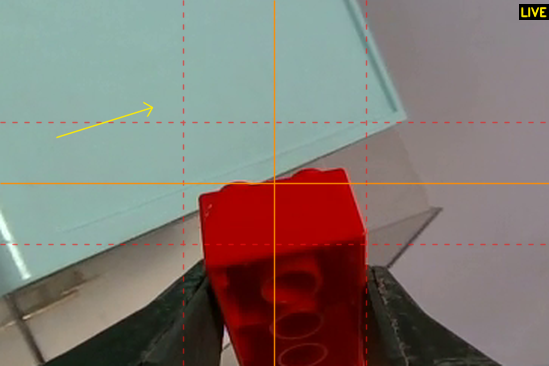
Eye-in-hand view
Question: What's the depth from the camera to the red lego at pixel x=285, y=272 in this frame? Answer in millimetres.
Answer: 125 mm.

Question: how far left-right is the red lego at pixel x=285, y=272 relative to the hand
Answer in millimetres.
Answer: 1 mm to the left.

